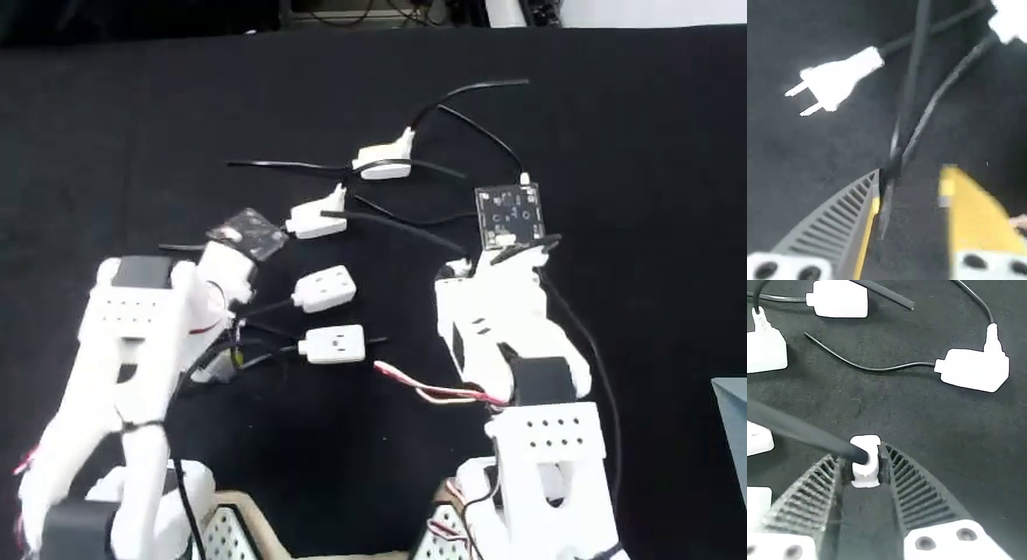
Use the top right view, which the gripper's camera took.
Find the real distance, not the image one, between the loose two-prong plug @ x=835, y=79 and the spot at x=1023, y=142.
11.6 cm.
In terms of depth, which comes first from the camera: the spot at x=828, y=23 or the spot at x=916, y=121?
The spot at x=828, y=23.
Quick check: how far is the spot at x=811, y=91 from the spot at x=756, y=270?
10.1 cm.
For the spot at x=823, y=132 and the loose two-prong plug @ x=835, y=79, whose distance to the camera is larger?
The spot at x=823, y=132.
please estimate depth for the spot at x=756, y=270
7.1 cm.
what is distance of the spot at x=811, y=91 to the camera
15.0 cm.
